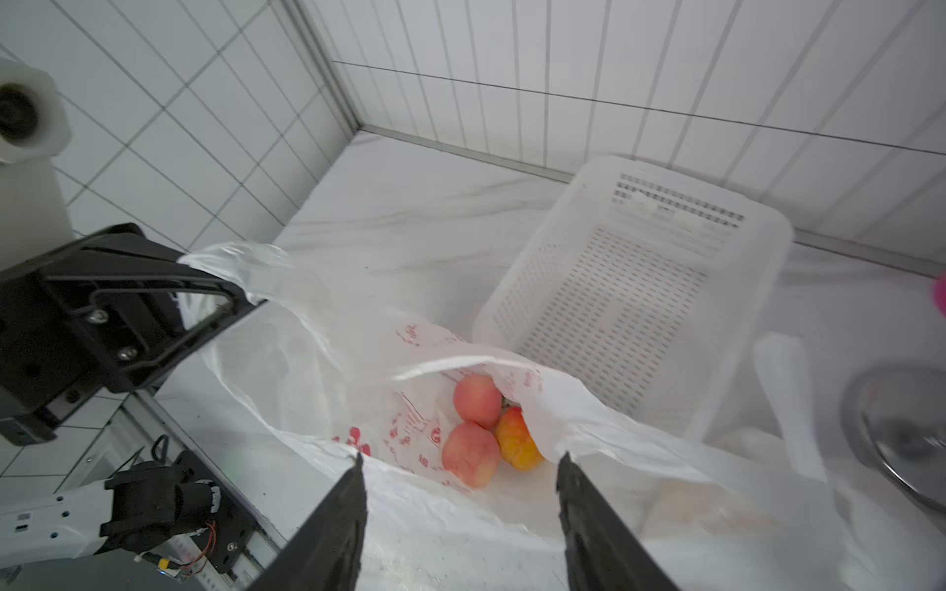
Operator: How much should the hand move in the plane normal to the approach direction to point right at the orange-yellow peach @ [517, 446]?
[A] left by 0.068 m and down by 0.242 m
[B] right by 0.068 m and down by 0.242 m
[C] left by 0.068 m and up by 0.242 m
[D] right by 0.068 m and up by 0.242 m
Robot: [B]
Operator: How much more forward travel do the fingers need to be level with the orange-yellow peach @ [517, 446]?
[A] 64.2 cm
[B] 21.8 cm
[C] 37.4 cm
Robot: [B]
